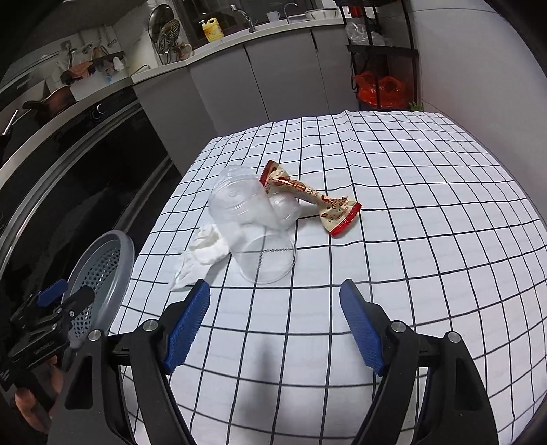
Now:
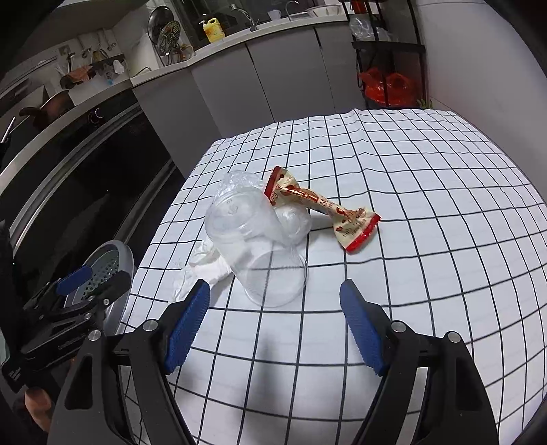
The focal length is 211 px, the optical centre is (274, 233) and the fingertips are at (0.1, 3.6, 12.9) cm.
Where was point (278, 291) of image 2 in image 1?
[270, 269]
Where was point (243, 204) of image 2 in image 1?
[241, 190]
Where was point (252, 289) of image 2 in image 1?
[246, 268]
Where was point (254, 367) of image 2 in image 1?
[247, 339]
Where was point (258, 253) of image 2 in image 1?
[252, 238]
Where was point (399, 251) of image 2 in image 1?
[379, 236]
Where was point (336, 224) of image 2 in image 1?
[322, 210]
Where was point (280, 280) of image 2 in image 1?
[271, 259]
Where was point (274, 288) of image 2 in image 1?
[266, 266]
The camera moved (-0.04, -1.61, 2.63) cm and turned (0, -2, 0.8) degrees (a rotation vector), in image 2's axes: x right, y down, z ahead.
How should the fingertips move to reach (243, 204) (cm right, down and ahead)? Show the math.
Match in image 1: (241, 190)
Lens distortion: too large to triangulate
Depth ≈ 14.3 cm
Right of the camera = (x - centre x) · depth / focal length = (243 - 274) · 14.3 / 211 = -2.1 cm
Down from the camera = (y - centre y) · depth / focal length = (204 - 233) · 14.3 / 211 = -2.0 cm
Offset = (right, down, depth) - fingertips = (-2.1, -2.0, 14.3) - (0.1, 3.6, 12.9) = (-2.2, -5.6, 1.4) cm
Between the fingers? no
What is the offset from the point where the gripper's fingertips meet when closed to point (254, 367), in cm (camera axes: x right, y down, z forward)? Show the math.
Match in image 1: (247, 339)
Lens distortion: too large to triangulate
Depth ≈ 15.4 cm
Right of the camera ≈ -1.8 cm
Down from the camera ≈ 11.5 cm
Offset = (right, down, depth) - fingertips = (-1.8, 11.5, 15.4) - (0.1, 3.6, 12.9) = (-1.9, 7.9, 2.5) cm
Between the fingers? no
